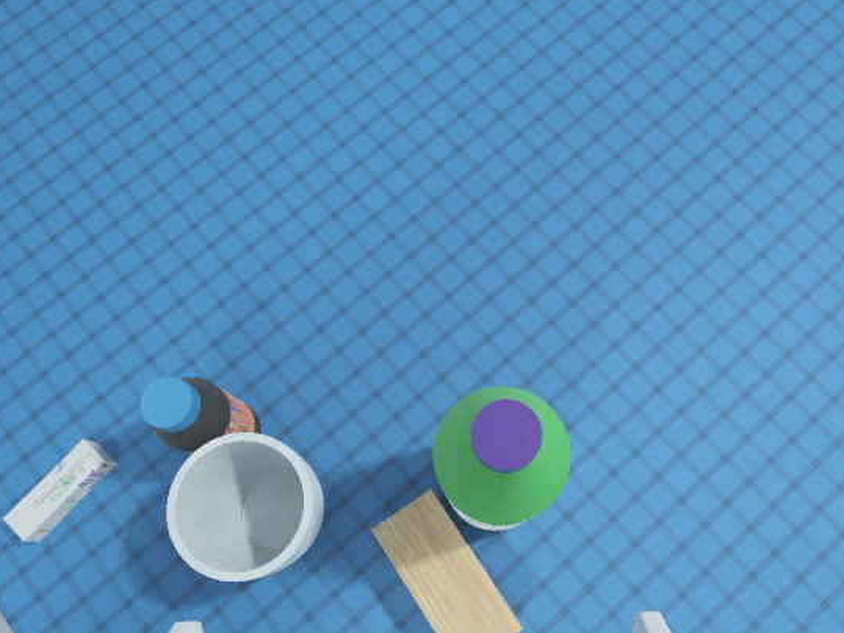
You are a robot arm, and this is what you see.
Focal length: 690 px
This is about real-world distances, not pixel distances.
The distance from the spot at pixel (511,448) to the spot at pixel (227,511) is 25.7 cm.
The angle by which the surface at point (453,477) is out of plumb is 28°.
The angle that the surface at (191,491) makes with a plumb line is 3°.
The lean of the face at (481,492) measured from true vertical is 29°.
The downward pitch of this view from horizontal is 71°.
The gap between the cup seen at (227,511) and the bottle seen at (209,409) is 0.4 cm.
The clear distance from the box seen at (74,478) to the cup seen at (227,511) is 8.6 cm.
